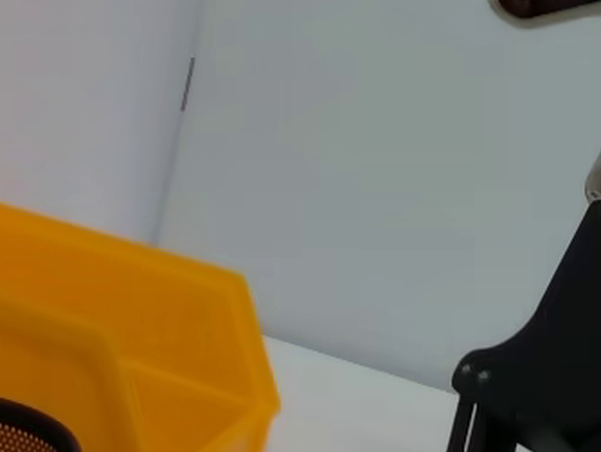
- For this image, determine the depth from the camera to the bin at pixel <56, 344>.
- It's 452 mm away.
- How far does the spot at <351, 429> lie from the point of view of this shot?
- Roughly 732 mm.
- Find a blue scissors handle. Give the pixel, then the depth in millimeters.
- I can't find the blue scissors handle in this picture.
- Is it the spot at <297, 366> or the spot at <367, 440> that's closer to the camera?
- That's the spot at <367, 440>.
